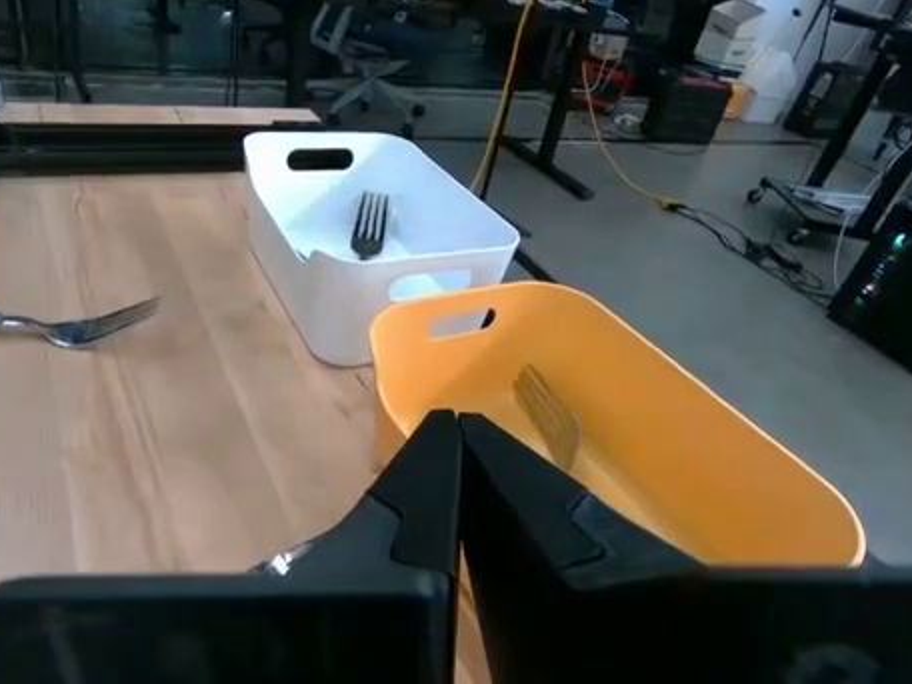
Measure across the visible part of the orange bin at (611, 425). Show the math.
Real size ~ 20.6 cm
Edge pixels: (372, 346), (825, 479)
Size in the image = sqrt((825 - 372)**2 + (479 - 346)**2) = 472 px
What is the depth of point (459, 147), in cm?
344.1
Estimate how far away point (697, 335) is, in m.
2.268
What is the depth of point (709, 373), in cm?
207.9
